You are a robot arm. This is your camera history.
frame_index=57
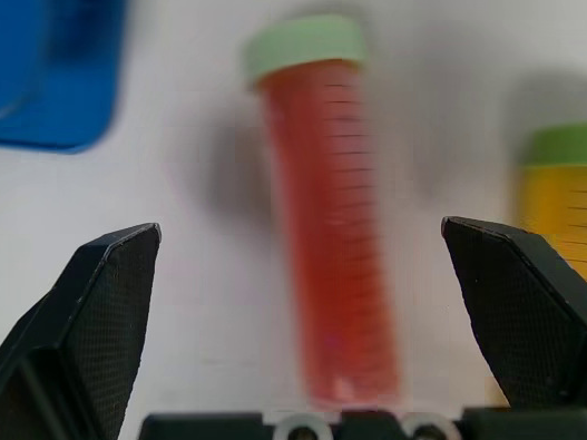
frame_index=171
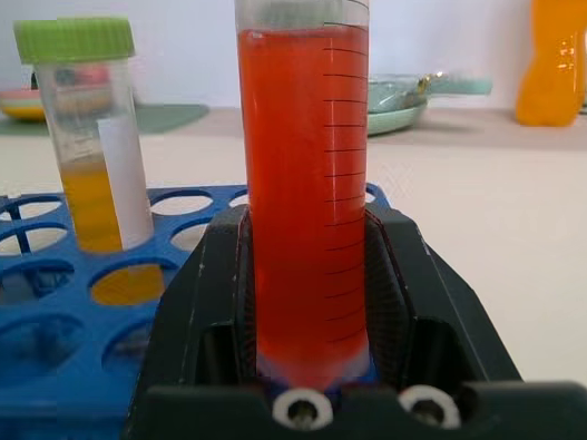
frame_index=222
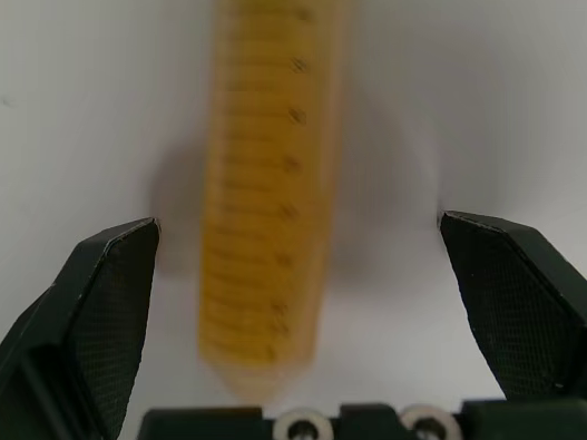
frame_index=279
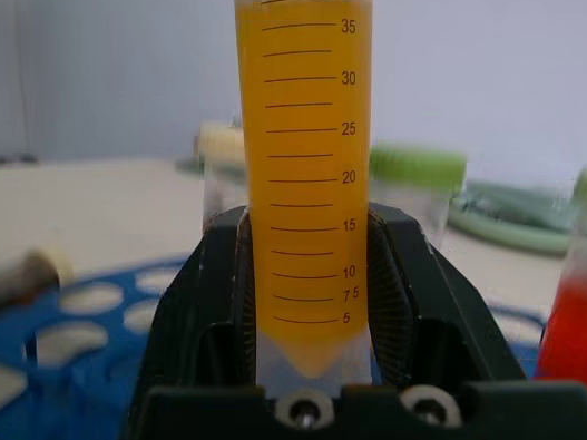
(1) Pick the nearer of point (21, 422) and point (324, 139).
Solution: point (324, 139)
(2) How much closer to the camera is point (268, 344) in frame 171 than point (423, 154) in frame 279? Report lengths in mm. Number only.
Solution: 52
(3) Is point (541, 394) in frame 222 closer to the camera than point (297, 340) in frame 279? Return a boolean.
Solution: True
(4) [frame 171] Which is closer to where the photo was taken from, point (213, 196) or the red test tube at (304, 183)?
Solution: red test tube at (304, 183)
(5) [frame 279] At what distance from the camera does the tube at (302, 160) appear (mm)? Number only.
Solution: 84
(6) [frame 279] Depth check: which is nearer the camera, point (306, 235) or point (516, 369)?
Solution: point (516, 369)
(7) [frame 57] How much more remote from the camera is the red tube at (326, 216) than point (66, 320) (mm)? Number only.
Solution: 54
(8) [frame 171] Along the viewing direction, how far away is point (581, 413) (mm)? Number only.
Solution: 57
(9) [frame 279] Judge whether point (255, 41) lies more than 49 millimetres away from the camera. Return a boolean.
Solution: True
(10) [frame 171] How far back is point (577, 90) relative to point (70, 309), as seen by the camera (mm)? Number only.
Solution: 384
